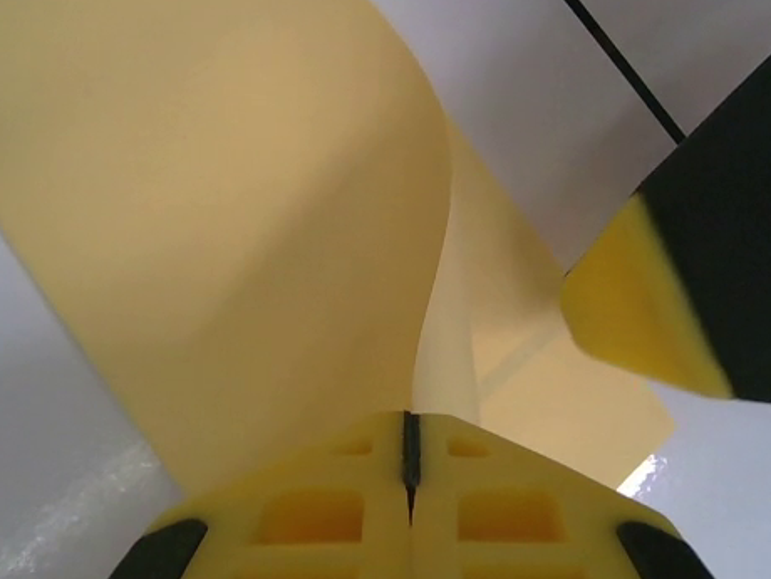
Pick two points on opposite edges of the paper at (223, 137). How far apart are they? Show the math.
Physical size ~ 9.7 cm
Opposite edges: (30, 270), (386, 25)
Apparent size = sqrt((386 - 30)**2 + (270 - 25)**2) = 432 px
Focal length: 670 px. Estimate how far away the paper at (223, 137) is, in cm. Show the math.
Depth = focal length * physical size / apparent size = 670 * 9.7 / 432 = 15.0 cm
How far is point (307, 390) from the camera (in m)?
0.140
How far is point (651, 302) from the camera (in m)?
0.110
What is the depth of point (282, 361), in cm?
14.0
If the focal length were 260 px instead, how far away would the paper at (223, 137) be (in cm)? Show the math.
Depth = focal length * physical size / apparent size = 260 * 9.7 / 432 = 5.8 cm
